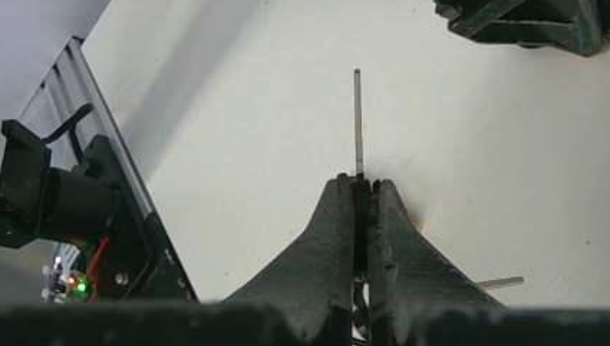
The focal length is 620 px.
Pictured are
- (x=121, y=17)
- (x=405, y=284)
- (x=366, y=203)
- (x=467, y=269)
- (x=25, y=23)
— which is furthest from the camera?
(x=25, y=23)

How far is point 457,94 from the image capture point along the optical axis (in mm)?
371

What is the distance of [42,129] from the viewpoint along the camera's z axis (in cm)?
78.4

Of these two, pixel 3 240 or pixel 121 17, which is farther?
pixel 121 17

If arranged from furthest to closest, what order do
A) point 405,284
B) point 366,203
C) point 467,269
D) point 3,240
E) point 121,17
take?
point 121,17 → point 3,240 → point 467,269 → point 366,203 → point 405,284

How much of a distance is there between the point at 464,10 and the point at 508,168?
0.332ft

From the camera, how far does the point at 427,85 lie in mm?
390

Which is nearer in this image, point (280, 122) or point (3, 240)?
point (280, 122)

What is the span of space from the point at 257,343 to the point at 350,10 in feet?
1.46

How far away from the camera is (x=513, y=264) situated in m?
0.32

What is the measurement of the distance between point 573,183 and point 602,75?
0.196 feet

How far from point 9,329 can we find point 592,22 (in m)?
0.30

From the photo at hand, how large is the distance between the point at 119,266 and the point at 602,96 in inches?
16.57

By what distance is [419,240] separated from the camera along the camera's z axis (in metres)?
0.10

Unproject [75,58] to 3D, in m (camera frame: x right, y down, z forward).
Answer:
(-0.279, -0.142, 0.783)

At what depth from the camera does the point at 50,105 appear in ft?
2.59

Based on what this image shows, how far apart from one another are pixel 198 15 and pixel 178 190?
0.18m

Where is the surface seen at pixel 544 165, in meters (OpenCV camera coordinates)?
(0.128, -0.004, 0.319)

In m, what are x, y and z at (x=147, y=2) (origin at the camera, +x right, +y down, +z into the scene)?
(-0.174, -0.191, 0.699)

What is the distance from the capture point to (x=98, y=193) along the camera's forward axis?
579 millimetres

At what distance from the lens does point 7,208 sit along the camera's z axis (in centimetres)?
50.4

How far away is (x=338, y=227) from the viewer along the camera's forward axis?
4.30 inches
